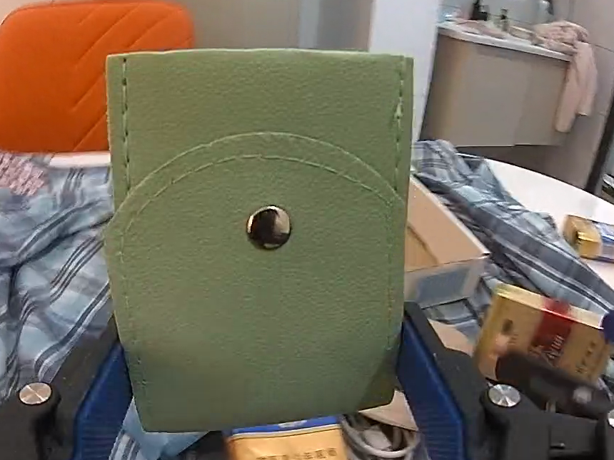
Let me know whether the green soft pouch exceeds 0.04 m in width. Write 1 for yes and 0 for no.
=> 1
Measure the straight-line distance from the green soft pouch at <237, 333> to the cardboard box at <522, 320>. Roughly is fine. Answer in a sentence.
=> The distance from the green soft pouch at <237, 333> to the cardboard box at <522, 320> is 0.20 m.
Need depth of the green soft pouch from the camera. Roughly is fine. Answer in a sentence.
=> The camera sees the green soft pouch at a depth of 0.10 m.
